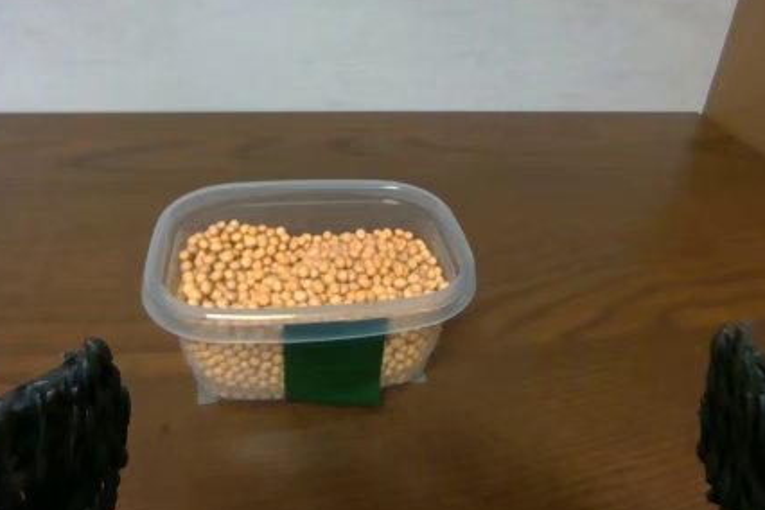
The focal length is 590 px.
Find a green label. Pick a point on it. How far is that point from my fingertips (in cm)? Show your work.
Where the fingertips would meet: at (401, 408), depth ≈ 9.5 cm
Green label: at (329, 367), depth ≈ 27.3 cm
Ahead = object depth − fingertip depth = 27.3 − 9.5 = 17.8 cm
Right of the fingertips ≈ -3.4 cm
Down from the fingertips ≈ 4.6 cm
Straight-line distance = √(ahead² + right² + down²) = √(17.8² + (-3.4)² + 4.6²) = 18.7 cm
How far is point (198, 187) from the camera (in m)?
0.47
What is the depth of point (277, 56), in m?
0.58
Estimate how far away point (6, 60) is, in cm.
52.6
